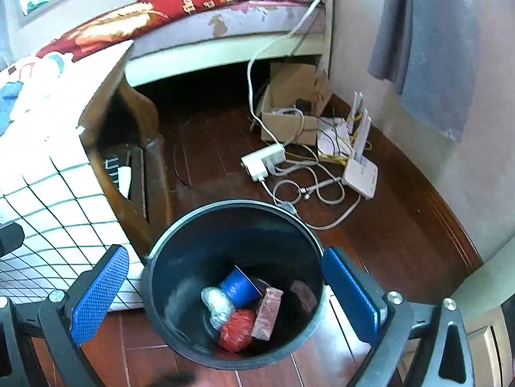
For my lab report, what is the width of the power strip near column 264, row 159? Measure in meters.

Roughly 0.08 m.

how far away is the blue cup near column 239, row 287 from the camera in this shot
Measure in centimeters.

The depth is 42 cm.

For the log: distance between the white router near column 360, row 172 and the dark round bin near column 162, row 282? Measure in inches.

It comes to 24 in.

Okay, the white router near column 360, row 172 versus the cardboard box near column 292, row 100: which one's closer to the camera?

The white router, by the look of it.

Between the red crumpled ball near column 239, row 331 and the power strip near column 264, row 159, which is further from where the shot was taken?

I think the power strip.

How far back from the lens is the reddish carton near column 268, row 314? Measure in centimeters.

I'd say 38 cm.

